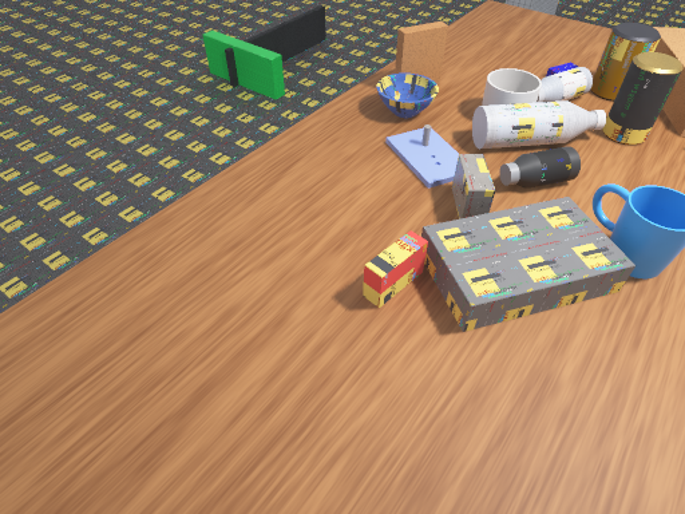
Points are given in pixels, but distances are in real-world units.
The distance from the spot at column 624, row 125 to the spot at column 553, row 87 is 13 centimeters.
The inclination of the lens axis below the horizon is 46°.
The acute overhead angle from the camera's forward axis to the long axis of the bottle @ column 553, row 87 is 61°.
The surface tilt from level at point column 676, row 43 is 1°.
